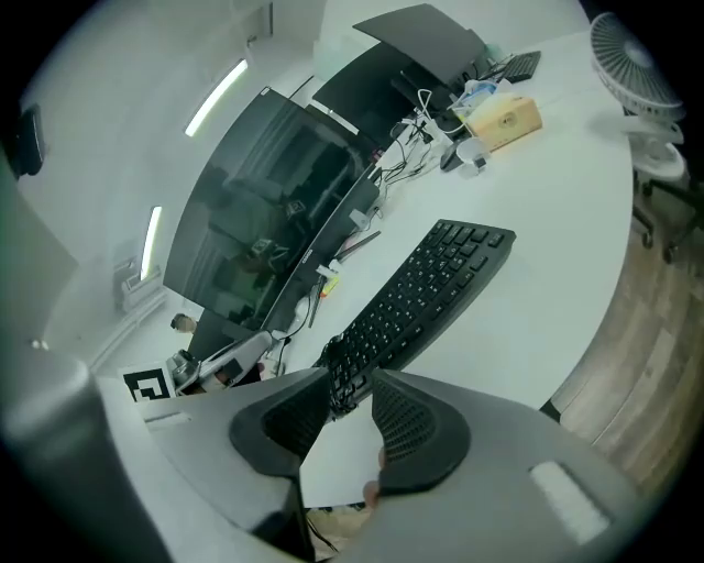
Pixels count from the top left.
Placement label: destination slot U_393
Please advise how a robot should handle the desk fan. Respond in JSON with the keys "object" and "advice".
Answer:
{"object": "desk fan", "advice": "Hold it by its stand or base, and keep the gripper clear of the blades and grille."}
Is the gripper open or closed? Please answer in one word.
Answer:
Open
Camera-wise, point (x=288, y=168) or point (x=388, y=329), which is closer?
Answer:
point (x=388, y=329)
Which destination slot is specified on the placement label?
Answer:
Slot U_393
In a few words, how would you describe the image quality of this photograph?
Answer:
Slightly soft, with fisheye distortion and dark corners
